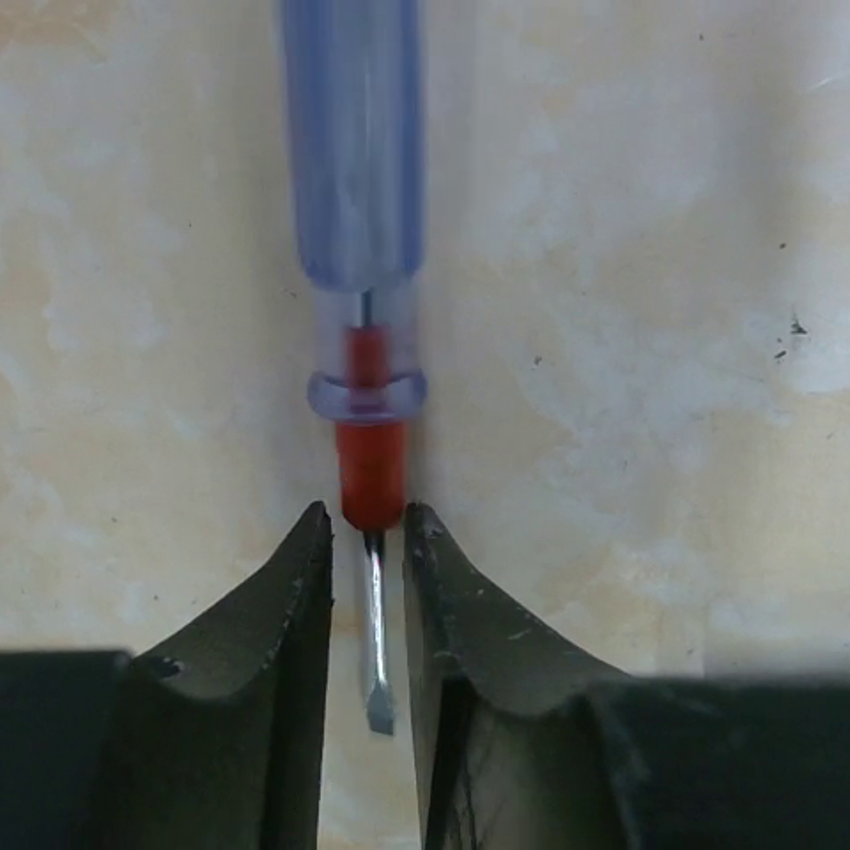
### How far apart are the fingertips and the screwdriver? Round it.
0.08 meters

